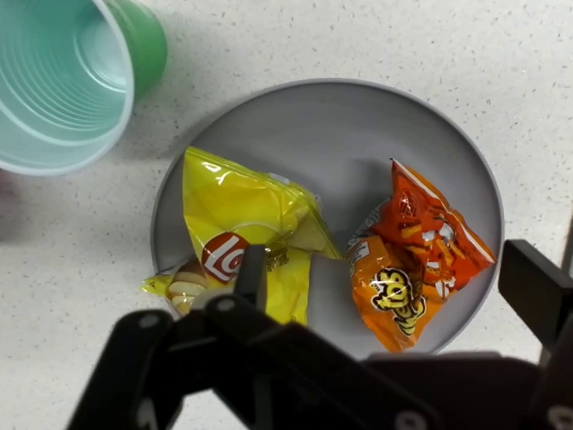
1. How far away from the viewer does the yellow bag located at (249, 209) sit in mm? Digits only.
259
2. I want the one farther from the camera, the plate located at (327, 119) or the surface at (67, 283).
surface at (67, 283)
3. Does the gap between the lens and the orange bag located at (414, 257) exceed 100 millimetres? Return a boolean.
True
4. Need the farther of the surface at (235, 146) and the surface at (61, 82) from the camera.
surface at (235, 146)
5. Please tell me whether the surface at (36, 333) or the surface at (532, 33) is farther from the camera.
surface at (36, 333)
